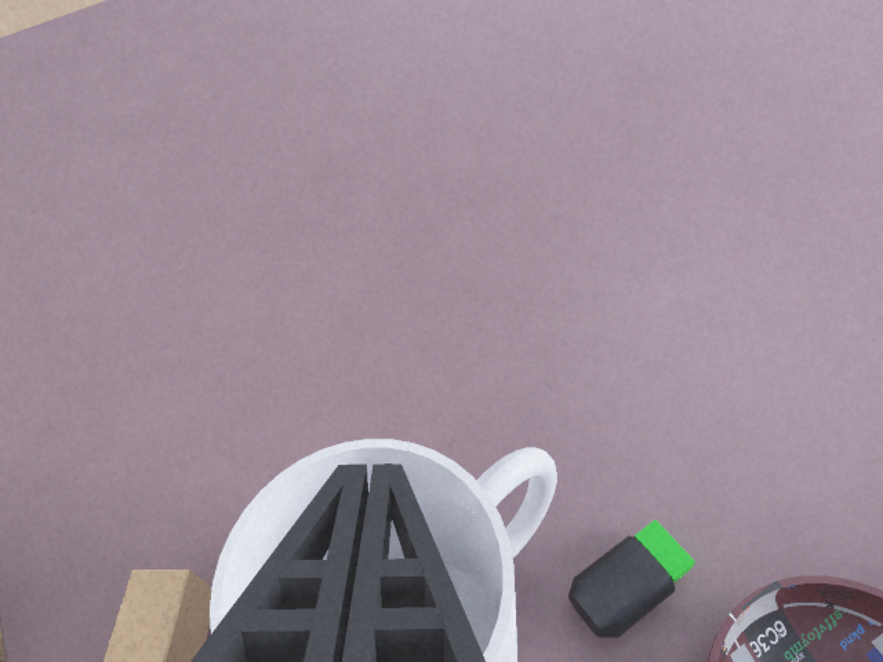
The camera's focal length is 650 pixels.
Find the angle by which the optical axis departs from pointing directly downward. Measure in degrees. 38
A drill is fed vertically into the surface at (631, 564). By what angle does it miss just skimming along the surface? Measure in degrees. 89
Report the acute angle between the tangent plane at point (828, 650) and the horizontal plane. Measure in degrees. 23
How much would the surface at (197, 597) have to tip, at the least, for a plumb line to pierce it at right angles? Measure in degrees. 90
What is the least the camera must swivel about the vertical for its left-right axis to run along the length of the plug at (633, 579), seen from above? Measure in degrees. 34
